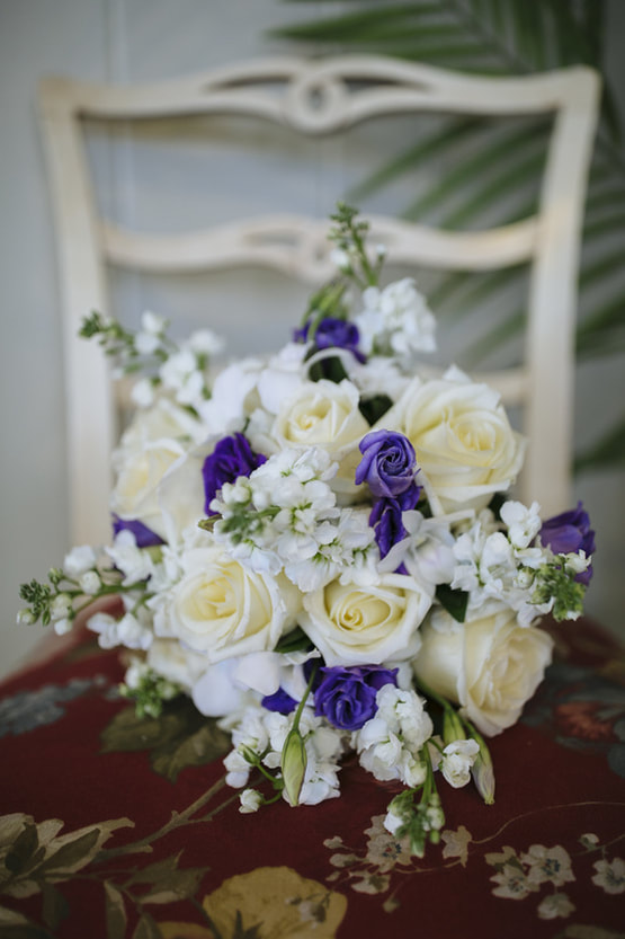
> What does the chair frame seen at 304,236 measure across in cm? Just the number.
45.1
> Which object has the greater depth, the chair frame seen at 304,236 or the purple flower seen at 350,693?
chair frame
> Whats the length of the purple flower seen at 350,693
[cm] Just the number.
4.6
